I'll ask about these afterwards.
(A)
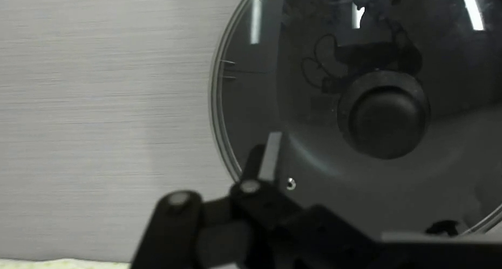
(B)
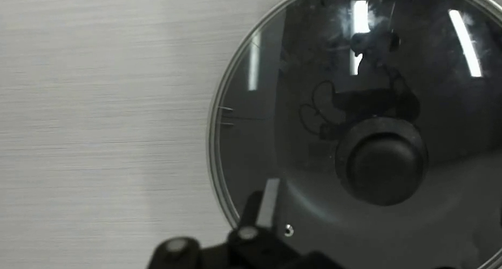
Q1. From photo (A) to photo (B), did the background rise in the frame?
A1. no

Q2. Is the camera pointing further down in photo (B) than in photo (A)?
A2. no

